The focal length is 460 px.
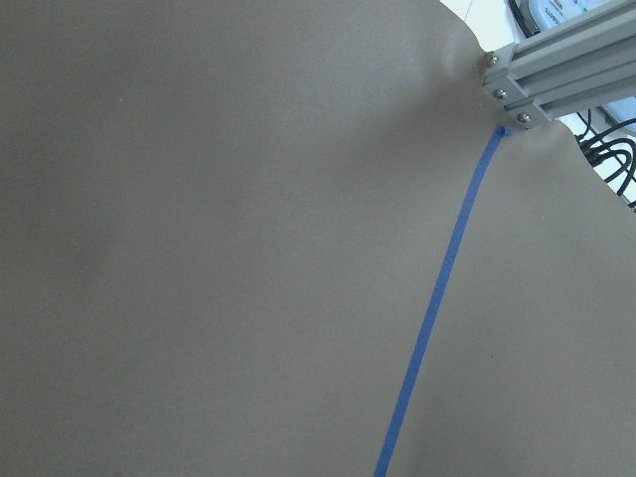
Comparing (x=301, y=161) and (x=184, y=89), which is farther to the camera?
(x=301, y=161)

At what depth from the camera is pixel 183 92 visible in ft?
0.795

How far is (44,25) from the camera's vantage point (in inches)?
8.29

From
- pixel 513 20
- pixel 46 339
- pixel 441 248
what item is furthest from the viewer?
pixel 513 20

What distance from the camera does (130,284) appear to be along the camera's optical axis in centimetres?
22.5

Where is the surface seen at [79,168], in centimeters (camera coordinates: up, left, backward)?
(3.4, 11.2, -21.6)

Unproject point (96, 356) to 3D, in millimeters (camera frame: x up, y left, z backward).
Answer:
(-54, 103, -216)

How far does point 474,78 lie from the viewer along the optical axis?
357mm

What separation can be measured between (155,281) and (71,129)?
0.267 feet

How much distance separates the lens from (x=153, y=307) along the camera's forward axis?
230 mm

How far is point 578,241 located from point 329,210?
0.271m

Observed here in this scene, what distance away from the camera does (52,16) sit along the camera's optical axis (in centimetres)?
21.2

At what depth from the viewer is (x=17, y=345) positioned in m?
0.200

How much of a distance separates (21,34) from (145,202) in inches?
3.57

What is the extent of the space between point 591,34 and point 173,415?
0.332m

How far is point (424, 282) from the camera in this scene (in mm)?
324

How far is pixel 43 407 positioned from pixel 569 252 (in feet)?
1.356

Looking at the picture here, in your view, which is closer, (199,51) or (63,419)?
(63,419)

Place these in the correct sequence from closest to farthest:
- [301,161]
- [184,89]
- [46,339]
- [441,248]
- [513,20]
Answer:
1. [46,339]
2. [184,89]
3. [301,161]
4. [441,248]
5. [513,20]

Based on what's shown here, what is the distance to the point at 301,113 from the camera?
0.914ft

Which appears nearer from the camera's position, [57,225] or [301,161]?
[57,225]

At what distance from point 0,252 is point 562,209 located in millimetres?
418

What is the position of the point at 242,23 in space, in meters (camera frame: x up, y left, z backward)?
(0.123, 0.042, -0.262)
